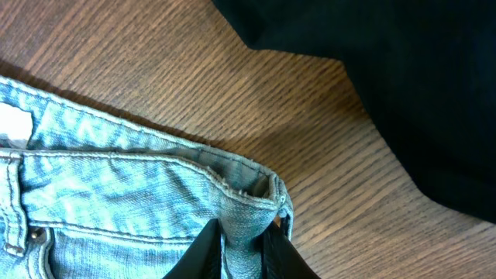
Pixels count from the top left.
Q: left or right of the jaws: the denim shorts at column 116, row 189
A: left
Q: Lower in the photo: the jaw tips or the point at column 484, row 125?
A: the jaw tips
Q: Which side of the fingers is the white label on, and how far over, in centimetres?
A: left by 10.7
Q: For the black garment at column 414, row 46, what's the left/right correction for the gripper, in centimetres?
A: right by 5.5
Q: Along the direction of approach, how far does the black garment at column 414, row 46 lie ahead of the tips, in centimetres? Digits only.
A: 1.5
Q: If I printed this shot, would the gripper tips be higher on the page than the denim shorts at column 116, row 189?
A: no
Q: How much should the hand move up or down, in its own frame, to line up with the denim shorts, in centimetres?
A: up by 0.1
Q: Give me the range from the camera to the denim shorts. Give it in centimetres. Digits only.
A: 11.7
